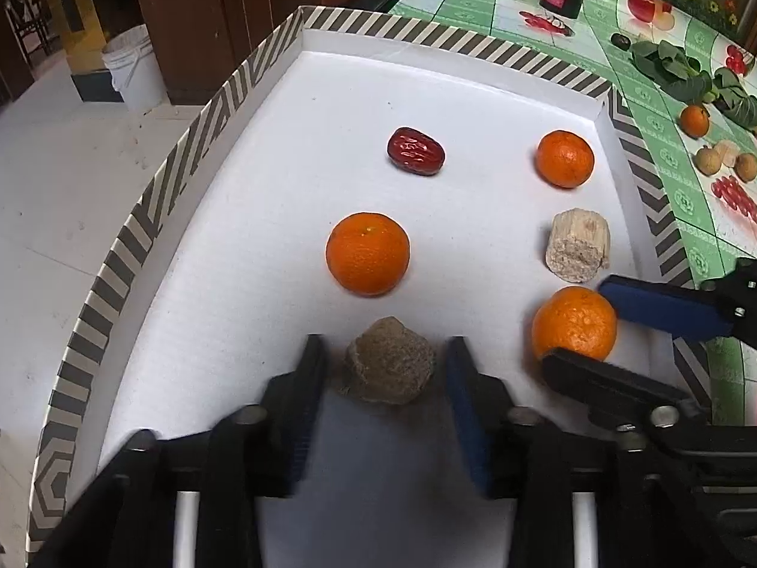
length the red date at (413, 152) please 2.8 centimetres.
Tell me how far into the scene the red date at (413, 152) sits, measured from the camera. 16.8 centimetres.
